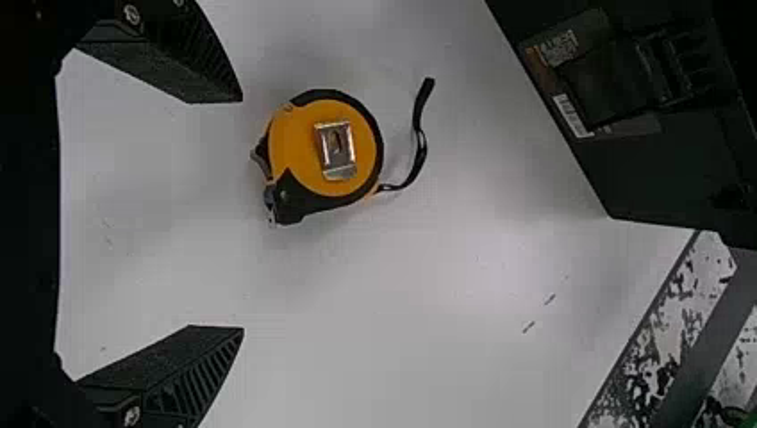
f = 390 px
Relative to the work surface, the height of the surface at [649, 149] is 78 millimeters.
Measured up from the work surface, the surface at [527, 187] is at 0 millimeters.
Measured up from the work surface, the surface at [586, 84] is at 67 millimeters.
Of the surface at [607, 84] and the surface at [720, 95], the surface at [720, 95] is higher.
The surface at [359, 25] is 0 millimeters above the work surface.
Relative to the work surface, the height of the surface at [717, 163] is 122 millimeters.
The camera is 265 millimeters above the work surface.
